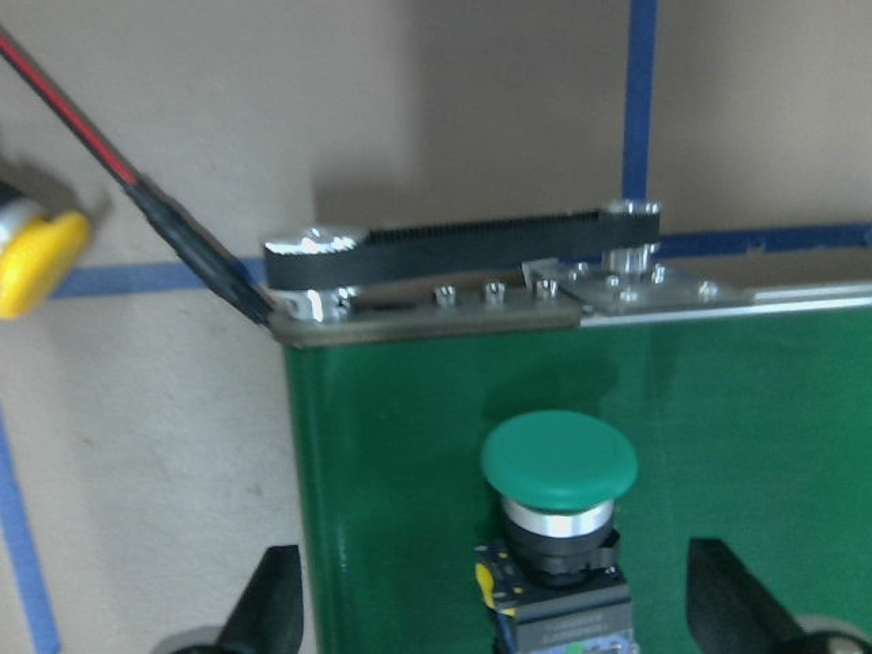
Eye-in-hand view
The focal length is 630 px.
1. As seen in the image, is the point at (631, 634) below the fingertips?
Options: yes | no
yes
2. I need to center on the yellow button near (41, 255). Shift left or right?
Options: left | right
left
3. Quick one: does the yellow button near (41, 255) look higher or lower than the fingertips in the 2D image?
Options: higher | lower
higher
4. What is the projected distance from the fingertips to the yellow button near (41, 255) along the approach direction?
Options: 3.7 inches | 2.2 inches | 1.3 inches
2.2 inches
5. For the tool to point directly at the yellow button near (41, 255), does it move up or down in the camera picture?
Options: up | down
up
